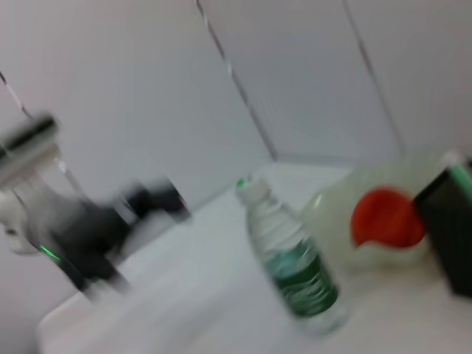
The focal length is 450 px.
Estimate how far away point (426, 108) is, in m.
0.606
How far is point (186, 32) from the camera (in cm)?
93.2
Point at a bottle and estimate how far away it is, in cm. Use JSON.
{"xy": [285, 248], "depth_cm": 41.7}
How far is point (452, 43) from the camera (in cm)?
51.7
